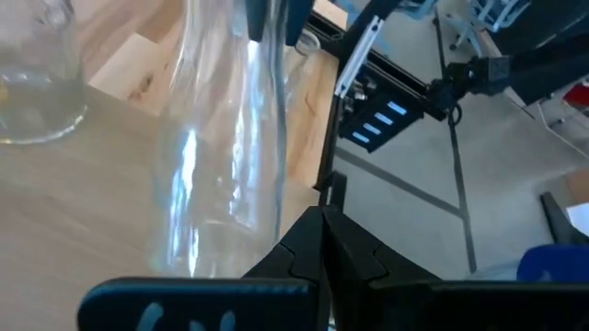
The camera's distance to the surface at (64, 185) comes out to 0.165 m.
The range from the camera to the surface at (525, 90) is 3.099 m.
Judging by eye, the surface at (329, 41) is 0.591 m from the camera.
Along the optical axis, the surface at (355, 155) lies beyond the surface at (316, 132) by 1.252 m.
Of the surface at (526, 54) and the surface at (386, 209), the more distant from the viewpoint is the surface at (386, 209).
Measured in 3D, the distance from the surface at (64, 185) to the surface at (316, 132) is 0.367 m.
distance from the surface at (526, 54) to the surface at (386, 209) is roughly 1.195 m
